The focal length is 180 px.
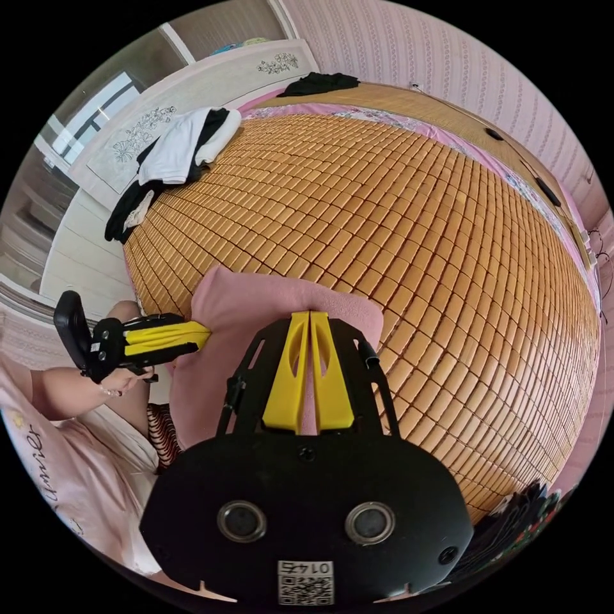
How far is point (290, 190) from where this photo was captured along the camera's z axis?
328mm

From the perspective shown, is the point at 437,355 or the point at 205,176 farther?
the point at 205,176

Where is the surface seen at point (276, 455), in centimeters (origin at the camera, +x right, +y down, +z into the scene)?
(-0.9, 4.3, 4.4)

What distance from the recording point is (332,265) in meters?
0.260

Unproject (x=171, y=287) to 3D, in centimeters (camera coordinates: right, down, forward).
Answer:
(-29.9, -5.6, 32.5)

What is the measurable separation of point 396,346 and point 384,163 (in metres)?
0.392

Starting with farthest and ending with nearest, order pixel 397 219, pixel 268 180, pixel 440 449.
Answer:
pixel 268 180 > pixel 397 219 > pixel 440 449

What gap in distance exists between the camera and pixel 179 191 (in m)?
0.448

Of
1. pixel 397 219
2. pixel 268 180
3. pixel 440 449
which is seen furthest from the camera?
pixel 268 180

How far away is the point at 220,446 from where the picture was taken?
4.4 cm

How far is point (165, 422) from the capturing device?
31.6cm

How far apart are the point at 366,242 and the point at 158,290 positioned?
0.452 meters

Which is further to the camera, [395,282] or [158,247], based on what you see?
[158,247]

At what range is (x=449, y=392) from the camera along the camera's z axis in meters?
0.180

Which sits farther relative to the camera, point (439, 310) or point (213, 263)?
point (213, 263)

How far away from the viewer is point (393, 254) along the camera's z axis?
0.809 ft

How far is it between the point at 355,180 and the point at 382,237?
0.511ft

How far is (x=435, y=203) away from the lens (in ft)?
0.819

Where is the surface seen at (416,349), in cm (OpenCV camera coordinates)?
(14.0, 4.7, 20.4)

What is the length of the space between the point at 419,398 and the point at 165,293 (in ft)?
1.662

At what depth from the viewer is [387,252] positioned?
9.81 inches

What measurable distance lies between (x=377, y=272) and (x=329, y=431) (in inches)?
9.17

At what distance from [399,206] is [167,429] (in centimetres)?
70.6
